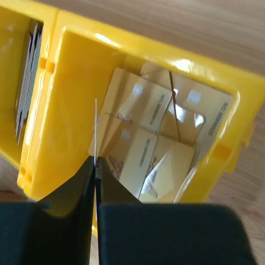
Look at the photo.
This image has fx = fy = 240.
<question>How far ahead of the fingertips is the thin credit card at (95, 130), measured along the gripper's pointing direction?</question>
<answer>About 5.9 centimeters along the axis.</answer>
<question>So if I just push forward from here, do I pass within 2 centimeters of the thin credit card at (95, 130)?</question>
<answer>Nope</answer>
